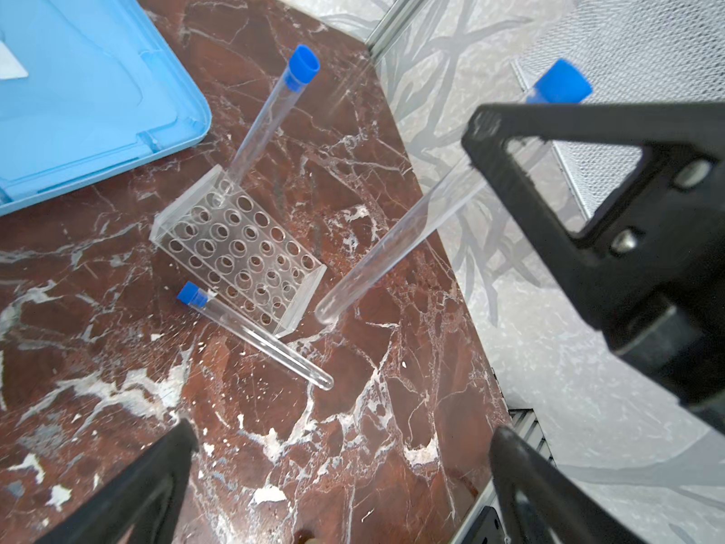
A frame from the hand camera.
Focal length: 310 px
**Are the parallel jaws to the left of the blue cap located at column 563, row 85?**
Yes.

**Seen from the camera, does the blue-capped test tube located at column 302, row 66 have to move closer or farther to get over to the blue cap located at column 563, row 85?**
closer

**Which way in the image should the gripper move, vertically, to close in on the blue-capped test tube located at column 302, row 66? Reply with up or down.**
up

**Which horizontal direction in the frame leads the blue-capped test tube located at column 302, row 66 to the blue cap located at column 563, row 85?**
right

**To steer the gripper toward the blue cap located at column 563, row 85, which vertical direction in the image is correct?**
up

